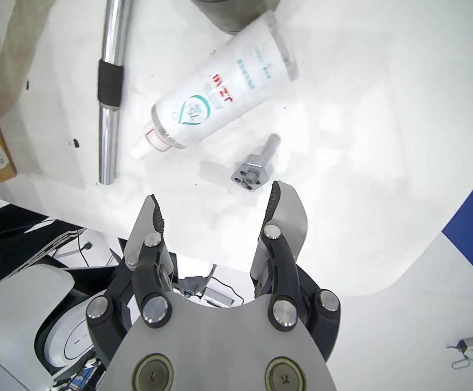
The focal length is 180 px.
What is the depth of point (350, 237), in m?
0.17
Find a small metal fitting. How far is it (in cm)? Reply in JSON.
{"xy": [255, 165], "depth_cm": 13.5}
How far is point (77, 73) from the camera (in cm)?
15.6
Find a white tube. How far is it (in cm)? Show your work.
Pixel: (221, 89)
Edges: (194, 71), (234, 120)
Apparent size = √((234 - 194)² + (120 - 71)²) = 63 px
Actual size ≈ 3.7 cm
Distance from the camera = focal length · actual size / apparent size = 180 · 3.7 / 63 = 10.6 cm
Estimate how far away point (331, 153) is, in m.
0.14
